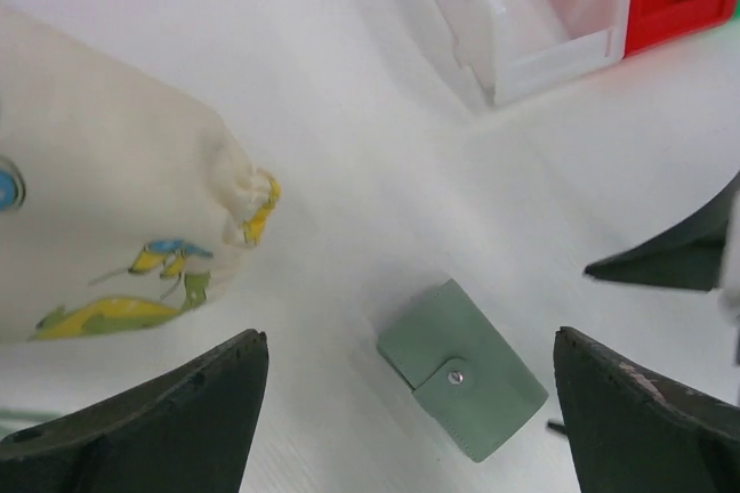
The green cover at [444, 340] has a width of 7.1 centimeters.
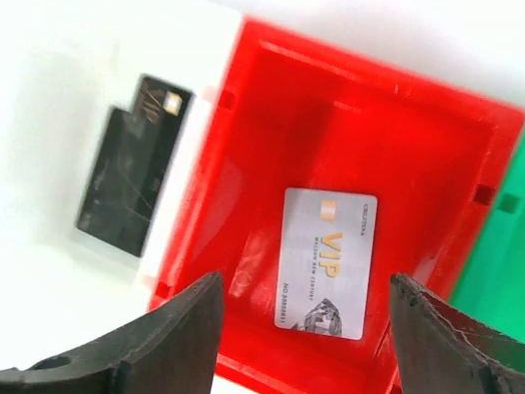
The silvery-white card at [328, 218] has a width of 5.3 centimeters.
